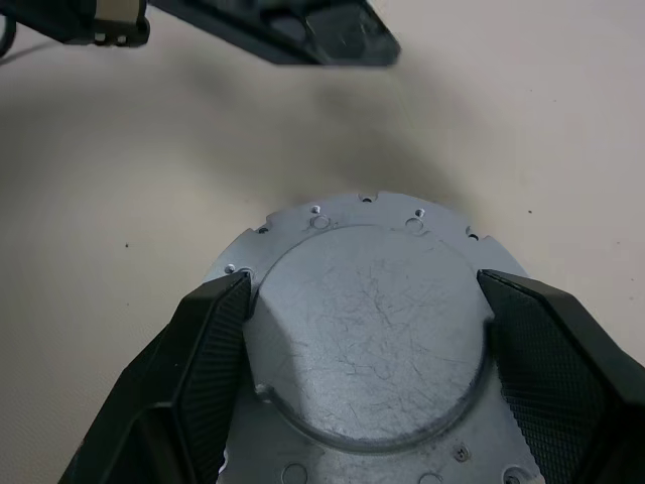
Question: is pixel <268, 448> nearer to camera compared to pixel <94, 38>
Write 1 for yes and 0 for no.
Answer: 1

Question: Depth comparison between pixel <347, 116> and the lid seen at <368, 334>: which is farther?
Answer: It's pixel <347, 116>.

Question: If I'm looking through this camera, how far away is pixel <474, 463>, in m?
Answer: Its depth is about 0.077m.

